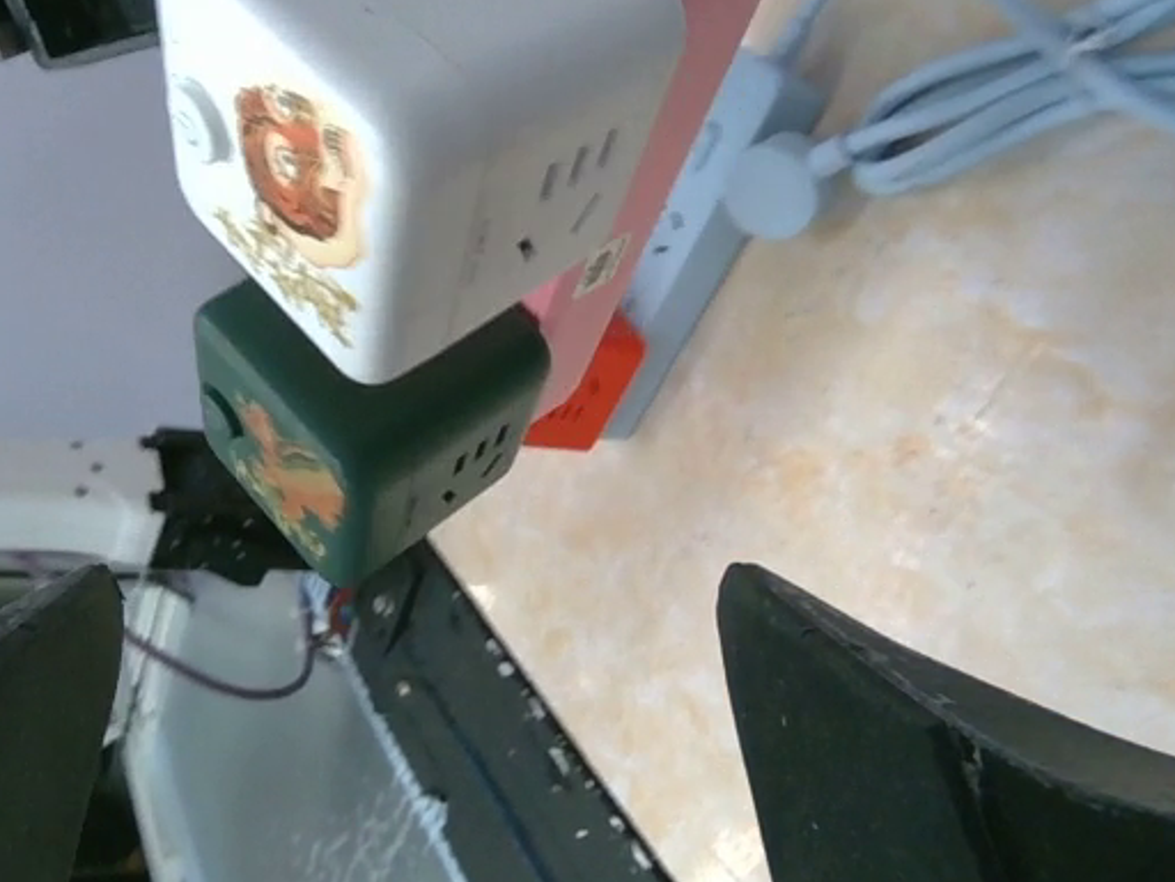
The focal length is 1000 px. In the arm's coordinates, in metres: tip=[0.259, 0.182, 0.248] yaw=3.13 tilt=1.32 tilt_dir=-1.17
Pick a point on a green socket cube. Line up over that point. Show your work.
Green socket cube: pixel (356, 458)
Where the gripper would land: (1147, 624)
Error right in the image ≈ -0.030 m
Error up in the image ≈ 0.026 m
Image right, in the arm's axes = (cos(yaw), sin(yaw)) = (cos(3.13), sin(3.13)) = (-1.000, 0.012)
Image up, in the arm's axes = (-sin(yaw), cos(yaw)) = (-0.012, -1.000)
Move = error right * image right + error up * image up = -0.030 * (-1.000, 0.012) + 0.026 * (-0.012, -1.000) = (0.030, -0.026) m
New position = tip + move = (0.259, 0.182) + (0.030, -0.026) = (0.289, 0.156) m
Distance to move = sqrt(0.030^2 + (-0.026)^2) = 0.040 m
Lined up already (within 0.02 m)? 0.040 >= 0.02, so no
